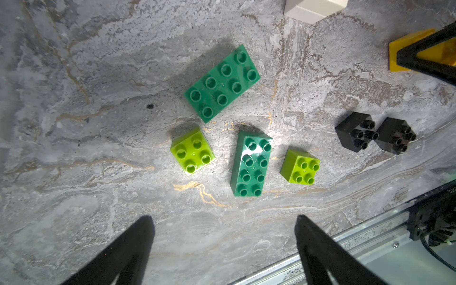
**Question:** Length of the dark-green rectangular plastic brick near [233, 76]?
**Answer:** 6.1 cm

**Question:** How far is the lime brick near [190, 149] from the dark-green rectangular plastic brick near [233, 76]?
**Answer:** 6.9 cm

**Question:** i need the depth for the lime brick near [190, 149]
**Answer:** 14.2 cm

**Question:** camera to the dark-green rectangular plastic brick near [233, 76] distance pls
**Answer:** 13.4 cm

